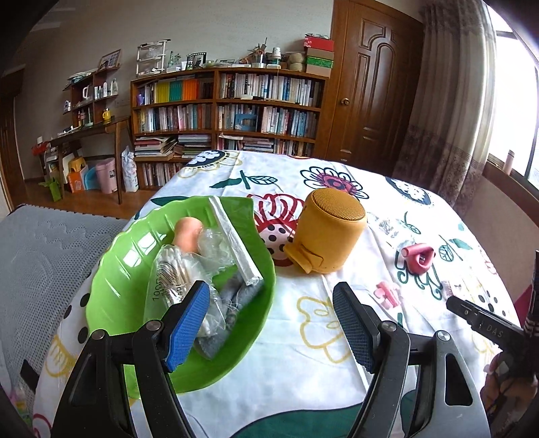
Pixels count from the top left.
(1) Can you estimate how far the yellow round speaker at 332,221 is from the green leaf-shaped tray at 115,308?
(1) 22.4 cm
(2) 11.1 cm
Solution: (1) 22.4 cm
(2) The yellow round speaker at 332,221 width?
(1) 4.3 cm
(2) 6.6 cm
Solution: (2) 6.6 cm
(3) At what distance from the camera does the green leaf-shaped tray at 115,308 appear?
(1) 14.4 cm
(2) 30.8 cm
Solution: (1) 14.4 cm
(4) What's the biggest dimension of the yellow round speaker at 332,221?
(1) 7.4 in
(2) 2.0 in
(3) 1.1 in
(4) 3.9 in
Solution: (4) 3.9 in
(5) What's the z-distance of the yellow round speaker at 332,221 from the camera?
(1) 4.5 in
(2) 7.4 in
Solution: (2) 7.4 in
